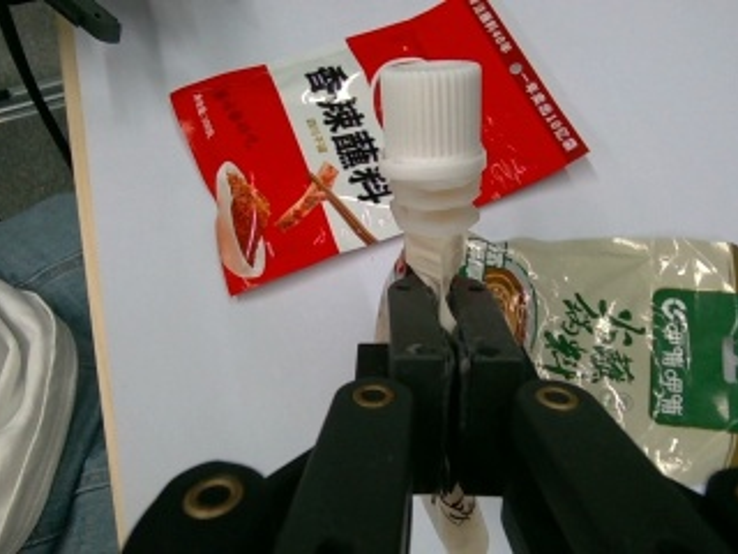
Straight-line distance, the red seasoning sachet located at (358, 151) to the white ribbed screw cap located at (427, 109): 0.230 m.
Along the optical axis, point (160, 303) is offset behind the white ribbed screw cap located at (427, 109) by 0.203 m.
Seen from the camera, the green label located at (704, 361) lies at a depth of 0.252 m.
Measured in 3D, the distance from the green label located at (704, 361) to point (160, 303) is 0.297 m.
The distance between the lens and the red seasoning sachet located at (358, 151) is 0.313 m.
Point (109, 151) and point (245, 458) are 0.219 m apart.
